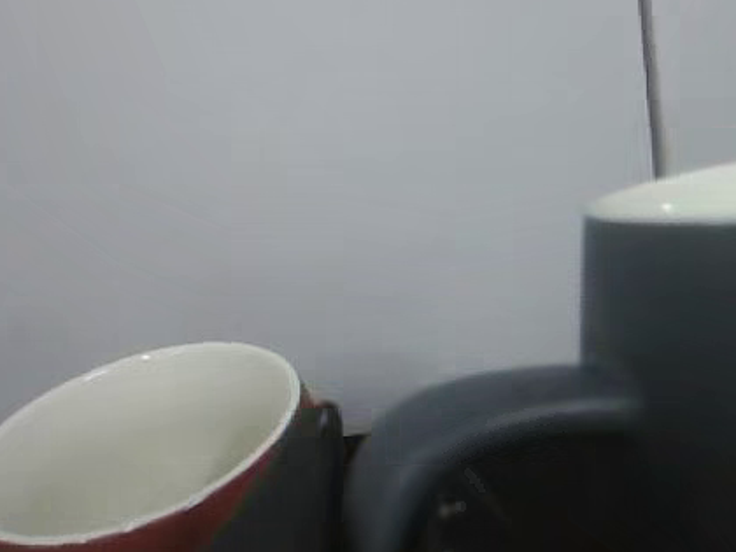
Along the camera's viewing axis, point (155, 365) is 9.4 in out.
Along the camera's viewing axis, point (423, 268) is 12.8 in out.
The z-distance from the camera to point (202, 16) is 11.6 in.
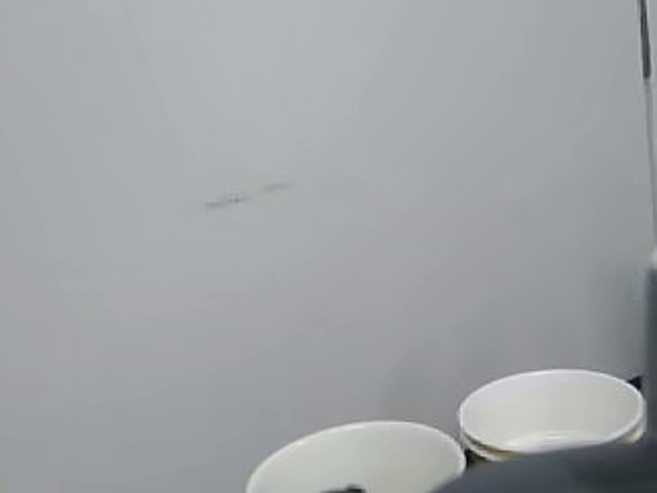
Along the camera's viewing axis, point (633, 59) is 22.6 in out.
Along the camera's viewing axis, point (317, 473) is 15.5 in out.
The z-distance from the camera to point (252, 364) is 19.3 in.
